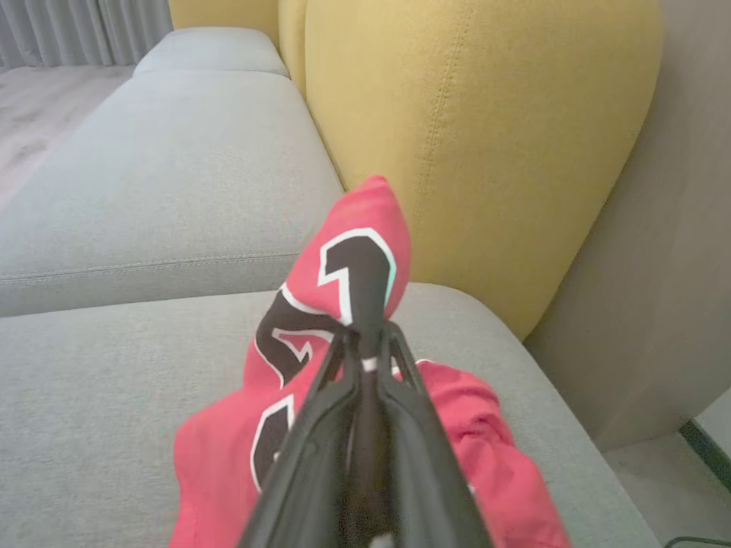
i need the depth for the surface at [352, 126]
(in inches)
Around 27.1 in
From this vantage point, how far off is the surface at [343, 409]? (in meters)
Around 0.074 m
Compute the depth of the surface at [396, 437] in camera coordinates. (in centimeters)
Around 6.8 cm
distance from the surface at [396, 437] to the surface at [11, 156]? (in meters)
Around 2.139 m
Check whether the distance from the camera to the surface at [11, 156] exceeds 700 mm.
Yes
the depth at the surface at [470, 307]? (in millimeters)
Around 436 mm
